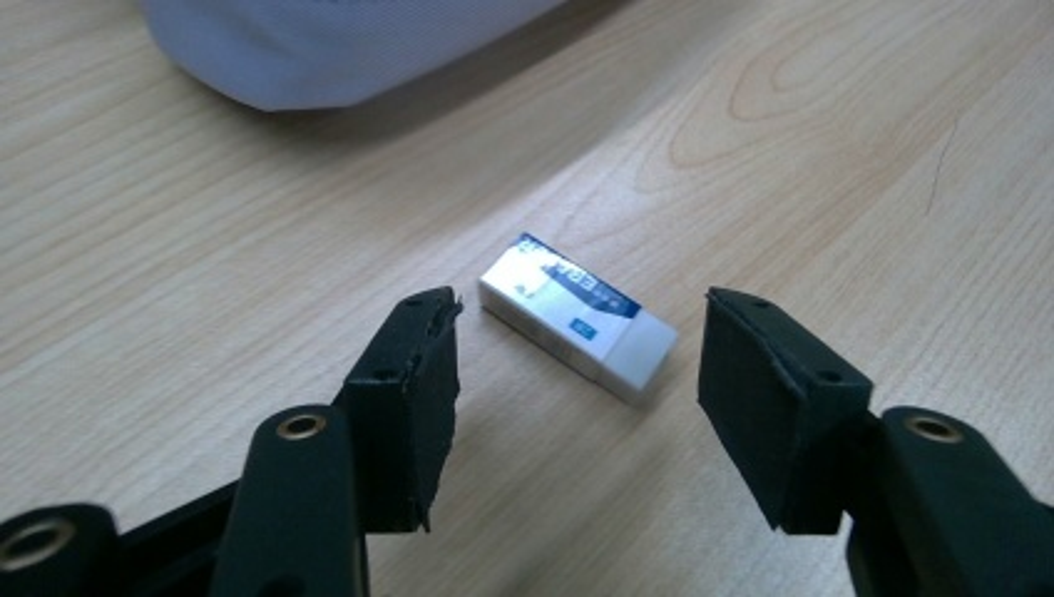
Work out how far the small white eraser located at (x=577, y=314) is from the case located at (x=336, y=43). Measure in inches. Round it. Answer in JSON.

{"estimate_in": 3}

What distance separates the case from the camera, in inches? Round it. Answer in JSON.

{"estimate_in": 5}

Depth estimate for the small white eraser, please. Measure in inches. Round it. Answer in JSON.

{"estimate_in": 5}

